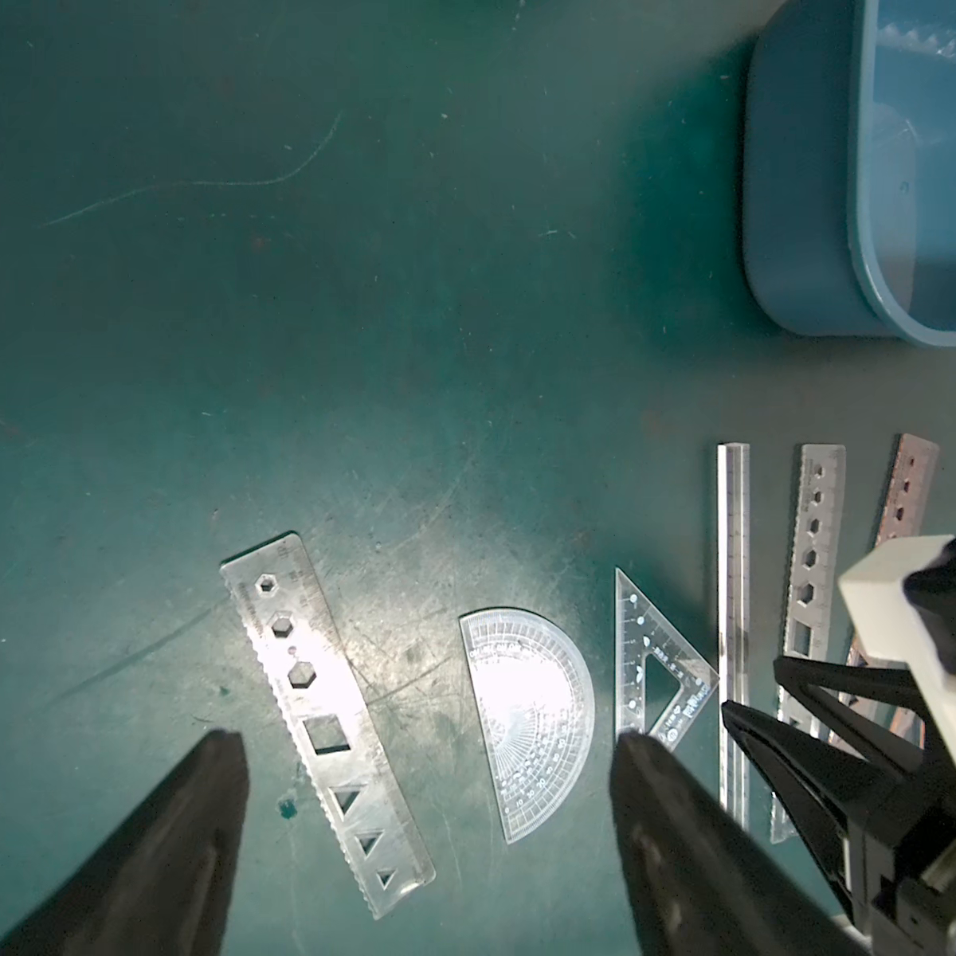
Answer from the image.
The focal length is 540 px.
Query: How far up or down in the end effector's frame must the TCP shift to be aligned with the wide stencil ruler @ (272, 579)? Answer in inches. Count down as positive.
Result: 1.6
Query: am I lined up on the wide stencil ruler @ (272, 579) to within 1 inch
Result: no
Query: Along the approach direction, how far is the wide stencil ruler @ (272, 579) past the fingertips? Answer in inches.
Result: 4.0
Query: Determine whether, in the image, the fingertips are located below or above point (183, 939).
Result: above
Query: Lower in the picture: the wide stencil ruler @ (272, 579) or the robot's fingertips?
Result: the robot's fingertips
